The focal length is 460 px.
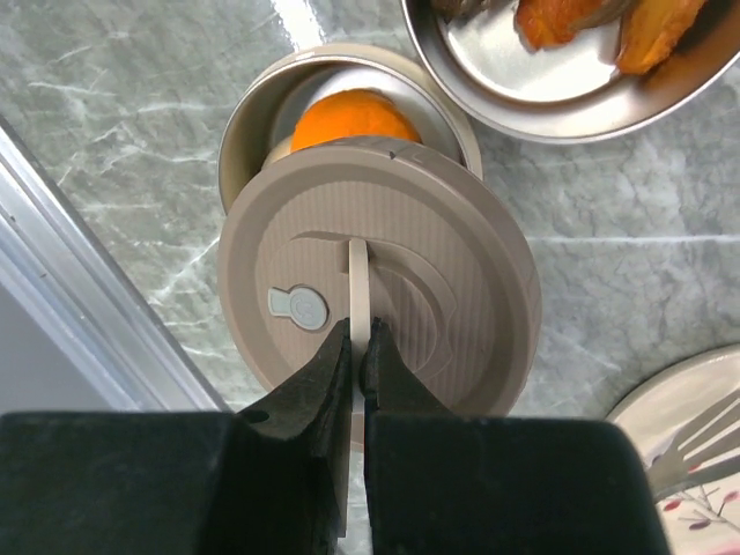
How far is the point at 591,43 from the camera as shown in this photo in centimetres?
18.8

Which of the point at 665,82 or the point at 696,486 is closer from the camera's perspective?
the point at 665,82

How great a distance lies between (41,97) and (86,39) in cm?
4.8

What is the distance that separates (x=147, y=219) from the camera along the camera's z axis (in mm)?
278

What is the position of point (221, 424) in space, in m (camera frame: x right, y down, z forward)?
(-0.012, 0.011, 0.035)

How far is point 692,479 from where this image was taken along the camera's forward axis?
26.4 cm

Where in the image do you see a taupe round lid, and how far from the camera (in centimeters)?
(382, 290), 14.7 centimeters

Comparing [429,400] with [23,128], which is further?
[23,128]

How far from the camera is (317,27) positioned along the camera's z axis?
212mm

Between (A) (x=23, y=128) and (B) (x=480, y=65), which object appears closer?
(B) (x=480, y=65)

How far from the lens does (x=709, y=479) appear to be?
10.01 inches

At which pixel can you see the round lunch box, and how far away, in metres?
(238, 127), 0.198 metres

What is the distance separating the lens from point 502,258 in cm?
12.9

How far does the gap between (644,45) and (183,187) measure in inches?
9.35

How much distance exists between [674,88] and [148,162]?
257mm

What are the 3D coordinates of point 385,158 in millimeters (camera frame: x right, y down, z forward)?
(2, -32, 127)

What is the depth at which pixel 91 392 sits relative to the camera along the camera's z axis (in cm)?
35.8

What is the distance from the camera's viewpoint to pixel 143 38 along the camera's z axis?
228 millimetres

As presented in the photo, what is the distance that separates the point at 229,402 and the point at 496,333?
260 mm
